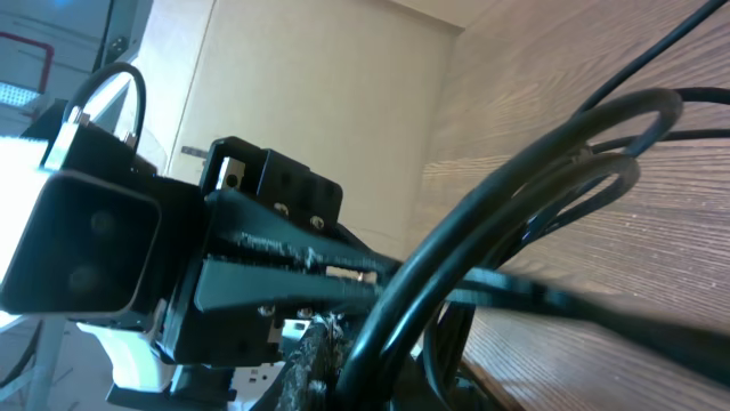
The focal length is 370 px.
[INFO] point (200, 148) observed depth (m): 0.961
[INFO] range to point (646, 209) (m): 0.369
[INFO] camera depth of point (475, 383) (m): 0.546
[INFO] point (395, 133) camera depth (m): 1.053
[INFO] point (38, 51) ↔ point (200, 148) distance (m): 3.114
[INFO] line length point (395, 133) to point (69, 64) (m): 3.260
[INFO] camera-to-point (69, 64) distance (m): 2.970
